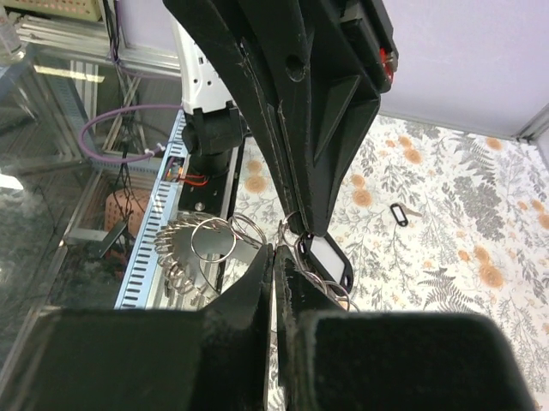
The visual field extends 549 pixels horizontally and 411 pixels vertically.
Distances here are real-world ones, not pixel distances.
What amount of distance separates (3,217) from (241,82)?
53.1 cm

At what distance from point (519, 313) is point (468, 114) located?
50.3cm

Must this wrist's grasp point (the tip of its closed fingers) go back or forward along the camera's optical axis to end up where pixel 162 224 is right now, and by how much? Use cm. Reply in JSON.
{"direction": "forward", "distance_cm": 38.2}

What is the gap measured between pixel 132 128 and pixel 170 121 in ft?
0.234

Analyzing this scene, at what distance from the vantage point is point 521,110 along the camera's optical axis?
2.674 ft

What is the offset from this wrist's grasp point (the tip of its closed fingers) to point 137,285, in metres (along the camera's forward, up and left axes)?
(0.328, -0.090, 0.199)

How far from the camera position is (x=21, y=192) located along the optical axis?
520mm

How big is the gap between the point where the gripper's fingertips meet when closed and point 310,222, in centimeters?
2.2

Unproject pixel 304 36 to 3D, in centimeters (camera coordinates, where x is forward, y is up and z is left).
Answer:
(12.0, 6.2, -1.0)

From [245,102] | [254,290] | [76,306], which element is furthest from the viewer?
[76,306]

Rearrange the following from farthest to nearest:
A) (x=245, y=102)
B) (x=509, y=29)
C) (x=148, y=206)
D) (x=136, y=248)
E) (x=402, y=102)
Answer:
(x=402, y=102) > (x=509, y=29) > (x=148, y=206) > (x=136, y=248) > (x=245, y=102)

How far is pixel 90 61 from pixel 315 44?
0.743 meters

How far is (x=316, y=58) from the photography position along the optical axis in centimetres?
15.0

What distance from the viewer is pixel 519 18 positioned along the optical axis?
0.640 meters

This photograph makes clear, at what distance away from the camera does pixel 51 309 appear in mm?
441

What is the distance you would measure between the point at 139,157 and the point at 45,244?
197 mm

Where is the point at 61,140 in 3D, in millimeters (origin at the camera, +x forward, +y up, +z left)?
(585, 121, 381)

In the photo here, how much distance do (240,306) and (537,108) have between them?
1.003 meters

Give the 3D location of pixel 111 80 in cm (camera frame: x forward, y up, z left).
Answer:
(68.9, 26.8, 34.4)

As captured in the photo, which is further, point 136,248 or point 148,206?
point 148,206

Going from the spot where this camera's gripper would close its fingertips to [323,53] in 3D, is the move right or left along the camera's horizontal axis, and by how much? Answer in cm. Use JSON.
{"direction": "right", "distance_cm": 2.1}

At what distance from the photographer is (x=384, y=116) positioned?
0.770 meters

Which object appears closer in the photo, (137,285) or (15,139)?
(137,285)

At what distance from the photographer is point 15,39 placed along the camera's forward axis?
636 mm

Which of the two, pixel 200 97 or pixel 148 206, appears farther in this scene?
pixel 148 206

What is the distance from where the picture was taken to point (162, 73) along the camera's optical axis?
2.404ft

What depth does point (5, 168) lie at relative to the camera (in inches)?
21.15
